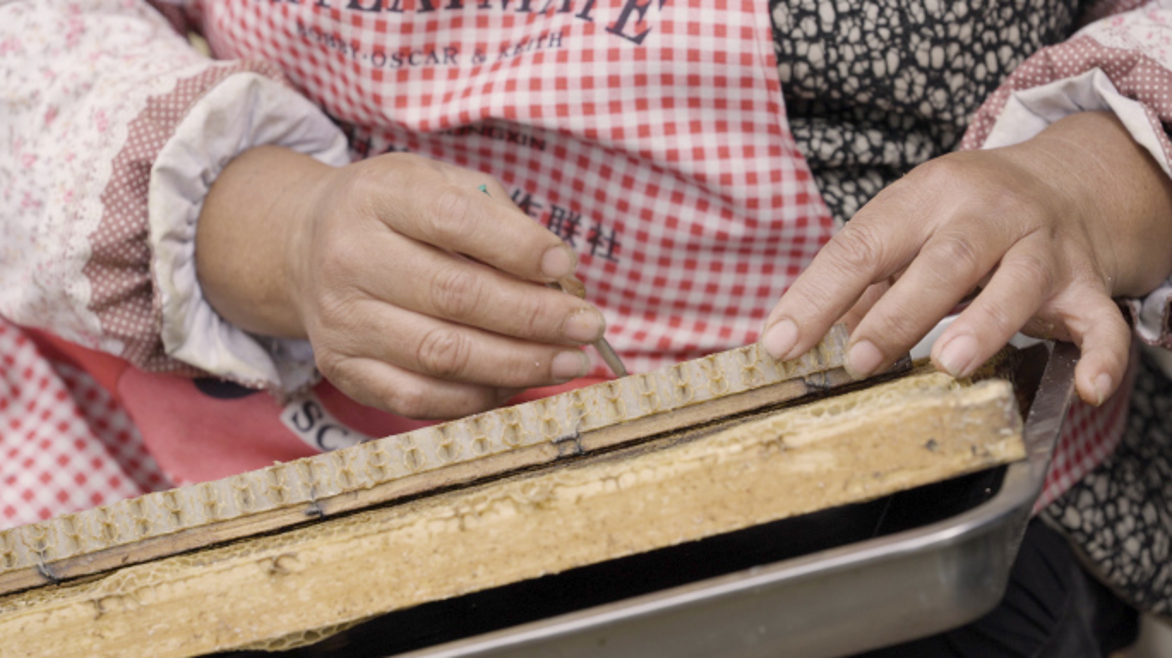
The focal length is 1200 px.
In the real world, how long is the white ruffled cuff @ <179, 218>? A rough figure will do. 13 cm
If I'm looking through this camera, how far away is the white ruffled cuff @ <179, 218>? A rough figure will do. 50 cm
